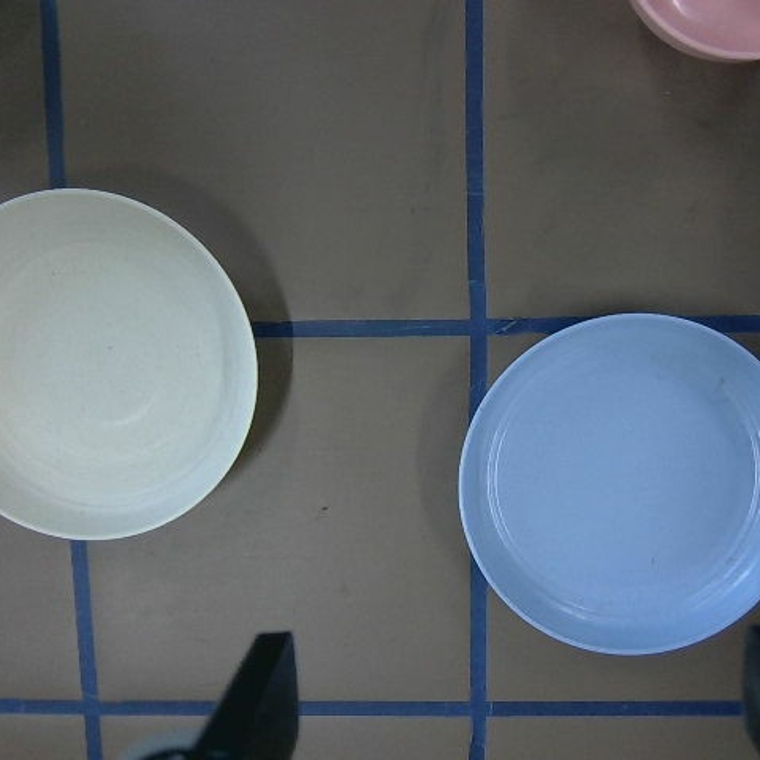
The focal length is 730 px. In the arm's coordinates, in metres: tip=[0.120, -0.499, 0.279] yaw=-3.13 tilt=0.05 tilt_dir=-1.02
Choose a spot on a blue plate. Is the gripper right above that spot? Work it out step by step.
Blue plate: at (635, 480)
Going straight down, the gripper lands at: (494, 453)
Gap right in the image ≈ 0.086 m
Gap up in the image ≈ -0.019 m
Image right, in the arm's axes = (cos(yaw), sin(yaw)) = (cos(-3.13), sin(-3.13)) = (-1.000, -0.012)
Image up, in the arm's axes = (-sin(yaw), cos(yaw)) = (0.012, -1.000)
Move = gap right × image right + gap up × image up = 0.086 × (-1.000, -0.012) + (-0.019) × (0.012, -1.000) = (-0.086, 0.018) m
New position = tip + move = (0.120, -0.499) + (-0.086, 0.018) = (0.034, -0.481) m
Distance to move = √((-0.086)² + 0.018²) = 0.088 m
Lined up (within 0.02 m)? 0.088 ≥ 0.02, so no
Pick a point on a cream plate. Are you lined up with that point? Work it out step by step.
Cream plate: at (98, 361)
Going straight down, the gripper lands at: (494, 453)
Gap right in the image ≈ -0.236 m
Gap up in the image ≈ 0.060 m
Image right, in the arm's axes = (cos(yaw), sin(yaw)) = (cos(-3.13), sin(-3.13)) = (-1.000, -0.012)
Image up, in the arm's axes = (-sin(yaw), cos(yaw)) = (0.012, -1.000)
Move = gap right × image right + gap up × image up = -0.236 × (-1.000, -0.012) + 0.060 × (0.012, -1.000) = (0.237, -0.057) m
New position = tip + move = (0.120, -0.499) + (0.237, -0.057) = (0.357, -0.556) m
Distance to move = √(0.237² + (-0.057)²) = 0.244 m
Lined up (within 0.02 m)? 0.244 ≥ 0.02, so no
